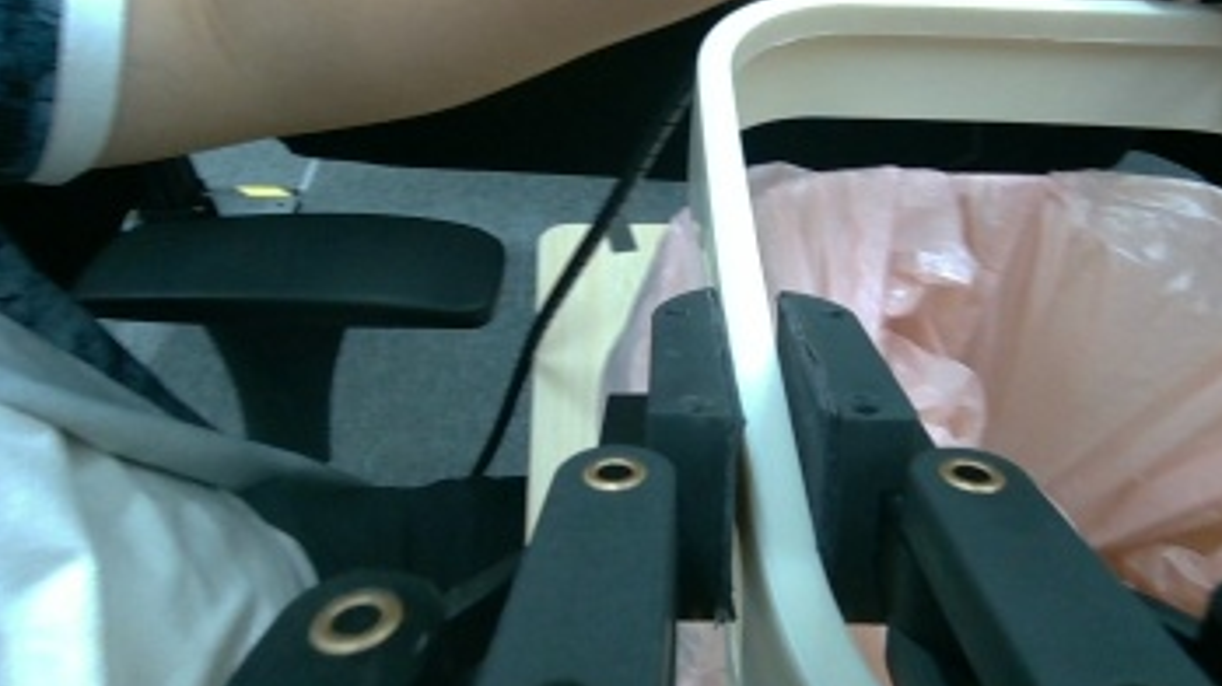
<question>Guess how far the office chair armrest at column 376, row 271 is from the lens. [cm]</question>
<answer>49.2 centimetres.</answer>
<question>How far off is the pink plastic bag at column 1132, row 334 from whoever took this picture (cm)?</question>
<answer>21.4 centimetres.</answer>
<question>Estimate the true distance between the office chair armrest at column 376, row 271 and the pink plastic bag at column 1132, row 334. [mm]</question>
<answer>429 millimetres.</answer>
